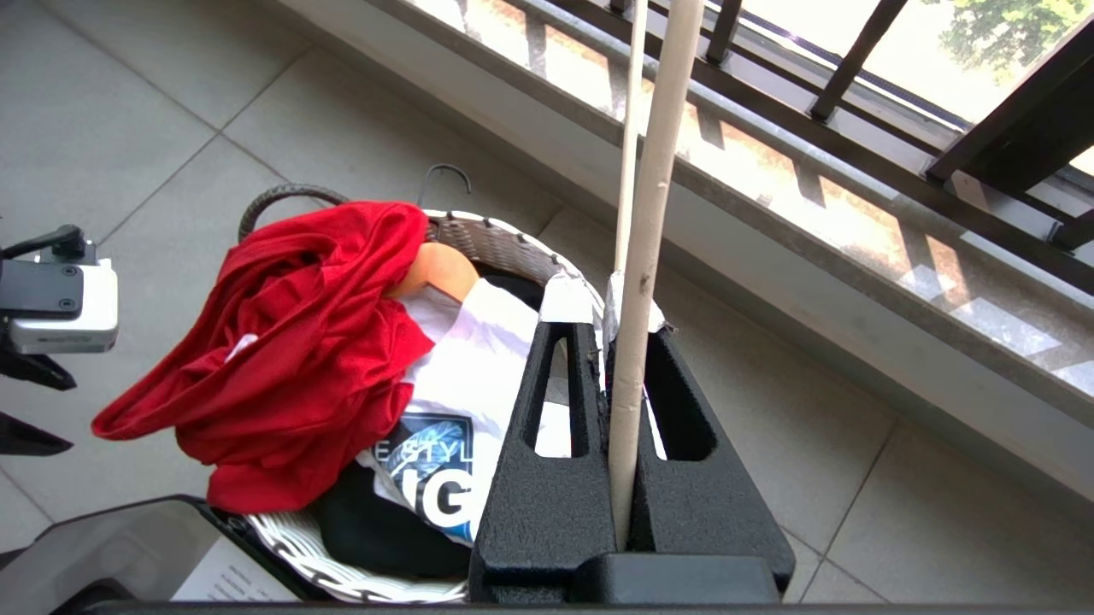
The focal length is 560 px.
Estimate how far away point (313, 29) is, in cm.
100.6
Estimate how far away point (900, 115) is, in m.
0.573
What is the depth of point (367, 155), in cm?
97.1
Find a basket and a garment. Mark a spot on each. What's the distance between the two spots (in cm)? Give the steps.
Basket: pixel (484, 237), depth ≈ 56.2 cm
Garment: pixel (275, 412), depth ≈ 42.8 cm
Offset across the image ≈ 21.1 cm
Depth offset = 56.2 − 42.8 = 13.4 cm
Total distance = √(offset across the image² + depth offset²) = √(21.1² + 13.4²) = 25.0 cm
